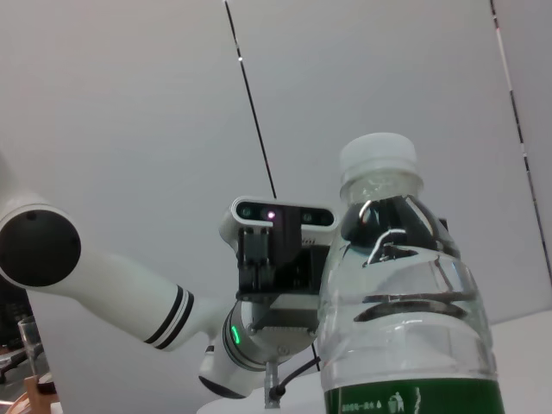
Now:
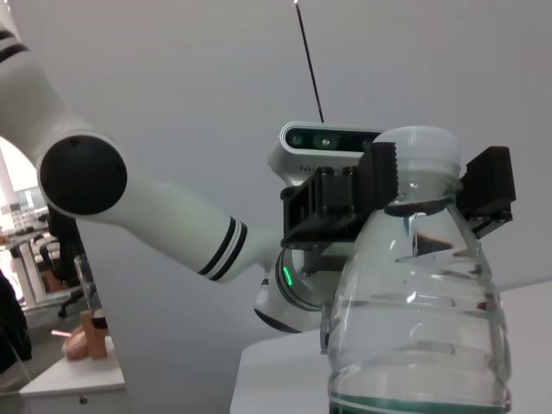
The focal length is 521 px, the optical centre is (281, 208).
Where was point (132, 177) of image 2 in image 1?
[84, 249]
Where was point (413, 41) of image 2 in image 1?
[352, 112]
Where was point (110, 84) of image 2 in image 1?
[63, 150]
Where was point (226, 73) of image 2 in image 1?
[178, 140]
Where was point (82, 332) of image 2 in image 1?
[26, 400]
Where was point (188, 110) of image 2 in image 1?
[140, 175]
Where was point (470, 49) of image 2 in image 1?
[403, 119]
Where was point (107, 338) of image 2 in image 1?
[54, 404]
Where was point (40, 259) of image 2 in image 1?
out of view
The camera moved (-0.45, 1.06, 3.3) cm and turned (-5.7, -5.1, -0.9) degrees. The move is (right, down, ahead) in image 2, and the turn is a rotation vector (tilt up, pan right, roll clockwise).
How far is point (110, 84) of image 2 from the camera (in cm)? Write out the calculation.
In image 1: (63, 150)
Lens distortion: small
Corrected for the turn = (63, 150) rotated by (5.7, 5.1, 0.9) degrees = (114, 96)
Shift in y = 96 − 84 = 12 px
Pixels from centre = 96 − 208 = -112 px
Depth = (focal length × move down − pixels from centre × move ahead) / shift = (521 × 1.06 − (-112) × 3.3) / 12 = (552.26 − (-369.6)) / 12 = 921.86 / 12 = 76.8 cm
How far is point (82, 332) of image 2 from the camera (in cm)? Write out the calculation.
In image 1: (26, 400)
Lens distortion: small
Corrected for the turn = (26, 400) rotated by (5.7, 5.1, 0.9) degrees = (85, 334)
Shift in x = 85 − 82 = 3 px, too small to triangulate
Depth by eye ≈ 170.0 cm
